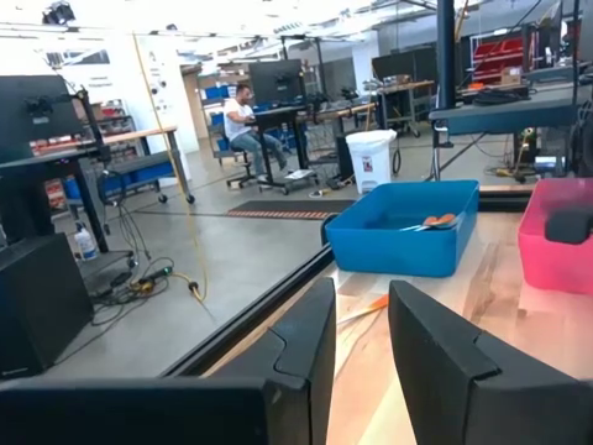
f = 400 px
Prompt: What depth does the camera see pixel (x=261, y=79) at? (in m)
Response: approximately 4.602 metres

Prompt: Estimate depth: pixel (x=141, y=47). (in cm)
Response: approximately 534.8 centimetres

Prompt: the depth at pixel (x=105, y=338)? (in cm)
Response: approximately 239.0 centimetres

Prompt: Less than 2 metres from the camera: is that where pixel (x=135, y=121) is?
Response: no

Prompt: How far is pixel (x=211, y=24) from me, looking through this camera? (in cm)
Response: approximately 532.2 centimetres

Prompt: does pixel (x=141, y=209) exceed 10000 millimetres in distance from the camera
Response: no

